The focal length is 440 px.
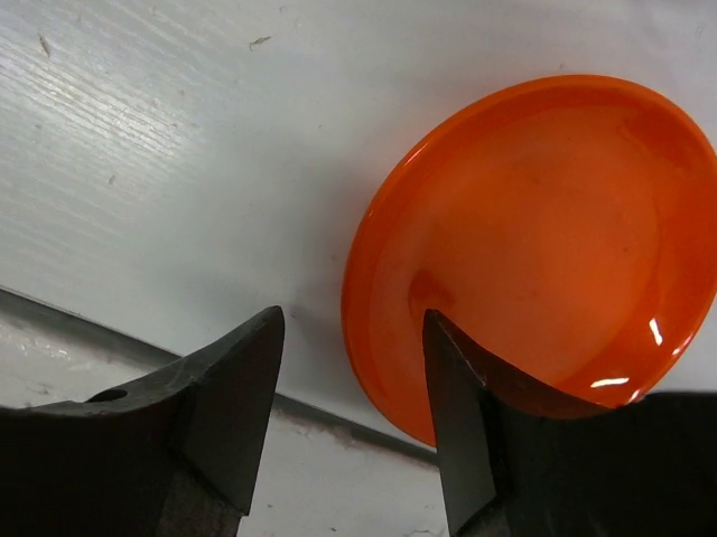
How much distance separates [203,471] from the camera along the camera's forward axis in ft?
0.271

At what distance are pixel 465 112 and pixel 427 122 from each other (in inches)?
0.54

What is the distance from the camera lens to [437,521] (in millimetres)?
216

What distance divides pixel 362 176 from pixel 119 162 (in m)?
0.076

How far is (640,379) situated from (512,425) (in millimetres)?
167

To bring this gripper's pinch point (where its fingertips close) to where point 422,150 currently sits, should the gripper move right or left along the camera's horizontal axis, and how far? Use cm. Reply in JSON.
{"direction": "right", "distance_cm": 2.3}

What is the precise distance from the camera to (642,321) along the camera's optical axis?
0.189 metres

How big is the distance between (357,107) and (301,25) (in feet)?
0.094

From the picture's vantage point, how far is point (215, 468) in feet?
0.291

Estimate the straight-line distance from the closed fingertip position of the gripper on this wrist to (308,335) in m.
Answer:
0.027

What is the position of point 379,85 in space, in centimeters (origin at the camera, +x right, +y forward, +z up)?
(0.4, 13.9, 5.7)

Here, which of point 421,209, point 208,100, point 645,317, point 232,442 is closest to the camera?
point 232,442

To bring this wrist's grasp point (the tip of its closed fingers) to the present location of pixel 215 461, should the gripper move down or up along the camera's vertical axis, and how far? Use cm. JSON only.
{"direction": "down", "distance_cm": 2.1}

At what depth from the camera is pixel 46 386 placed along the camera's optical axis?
15.5 centimetres

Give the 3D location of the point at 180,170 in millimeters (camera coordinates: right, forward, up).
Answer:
(-59, 139, 30)

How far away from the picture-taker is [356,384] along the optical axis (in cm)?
18.1

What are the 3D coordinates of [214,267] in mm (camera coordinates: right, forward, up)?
(-53, 152, -1)

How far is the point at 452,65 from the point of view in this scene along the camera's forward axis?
140mm

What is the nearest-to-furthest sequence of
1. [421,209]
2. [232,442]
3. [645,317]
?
[232,442] → [421,209] → [645,317]

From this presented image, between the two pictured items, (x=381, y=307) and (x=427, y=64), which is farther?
(x=381, y=307)

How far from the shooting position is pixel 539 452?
5.1 centimetres

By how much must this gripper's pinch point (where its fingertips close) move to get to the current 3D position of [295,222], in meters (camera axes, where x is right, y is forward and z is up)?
(-0.020, 0.002, 0.034)

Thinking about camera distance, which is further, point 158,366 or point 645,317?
point 645,317

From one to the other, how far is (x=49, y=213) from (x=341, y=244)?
0.093 meters

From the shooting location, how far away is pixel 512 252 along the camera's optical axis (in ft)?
0.552

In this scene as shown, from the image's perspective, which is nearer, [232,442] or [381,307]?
[232,442]

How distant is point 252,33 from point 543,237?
12.3 centimetres
